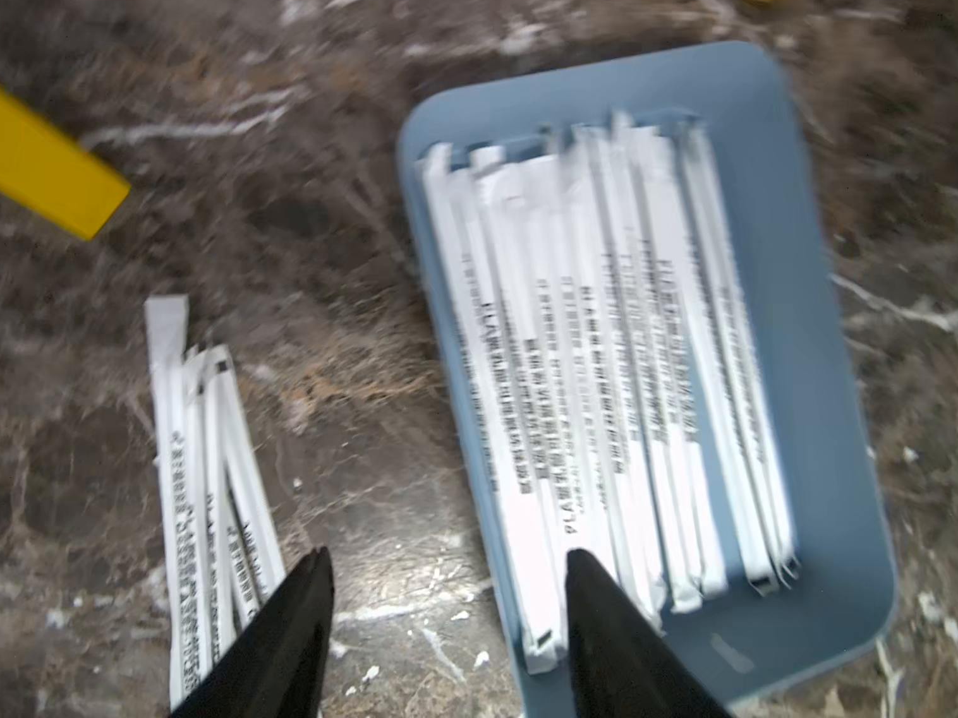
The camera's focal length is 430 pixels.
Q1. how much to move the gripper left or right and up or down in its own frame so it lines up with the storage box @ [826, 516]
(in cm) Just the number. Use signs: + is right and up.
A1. (20, -9)

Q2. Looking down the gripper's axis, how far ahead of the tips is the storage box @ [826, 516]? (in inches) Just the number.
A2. 4

